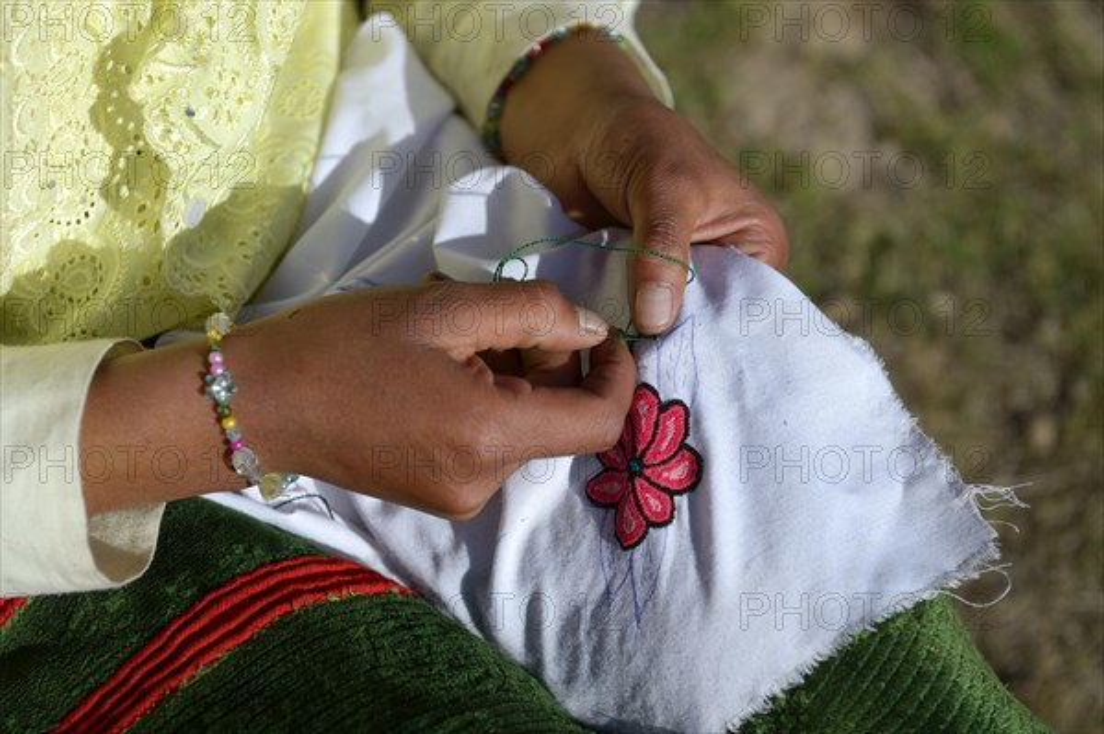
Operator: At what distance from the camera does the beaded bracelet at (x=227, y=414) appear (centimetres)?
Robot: about 53.1 centimeters
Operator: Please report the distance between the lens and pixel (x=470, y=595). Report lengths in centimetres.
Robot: about 57.4 centimeters
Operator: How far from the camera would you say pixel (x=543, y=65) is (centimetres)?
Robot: about 66.8 centimeters
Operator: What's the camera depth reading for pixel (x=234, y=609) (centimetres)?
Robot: about 53.4 centimeters
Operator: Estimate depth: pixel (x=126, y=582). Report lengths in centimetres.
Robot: about 53.7 centimeters
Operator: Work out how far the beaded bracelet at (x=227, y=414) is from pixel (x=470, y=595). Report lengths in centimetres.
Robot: about 10.6 centimeters
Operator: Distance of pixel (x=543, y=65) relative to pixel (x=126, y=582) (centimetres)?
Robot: about 26.3 centimeters
